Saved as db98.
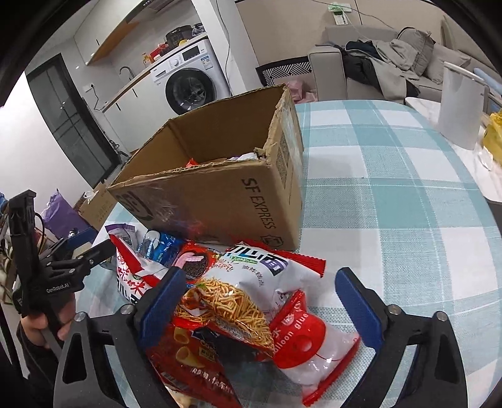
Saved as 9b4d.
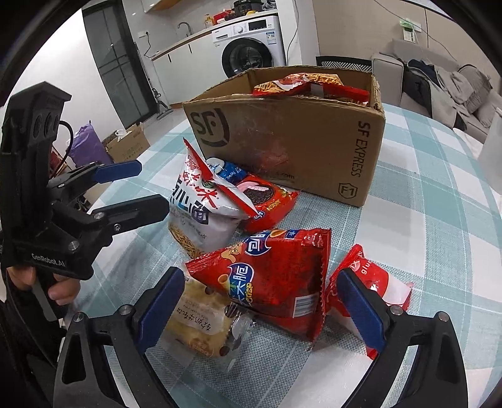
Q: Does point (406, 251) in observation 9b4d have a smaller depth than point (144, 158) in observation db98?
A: yes
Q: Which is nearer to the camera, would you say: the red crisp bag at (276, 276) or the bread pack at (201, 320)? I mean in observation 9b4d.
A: the red crisp bag
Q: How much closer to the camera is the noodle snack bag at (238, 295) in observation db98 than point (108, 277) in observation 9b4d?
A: 0.078 meters
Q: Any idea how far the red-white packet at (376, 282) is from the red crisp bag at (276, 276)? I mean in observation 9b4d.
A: ~0.076 meters
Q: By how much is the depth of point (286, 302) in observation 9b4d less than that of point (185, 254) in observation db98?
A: 0.087 meters
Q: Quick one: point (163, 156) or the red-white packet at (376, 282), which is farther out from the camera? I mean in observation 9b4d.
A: point (163, 156)
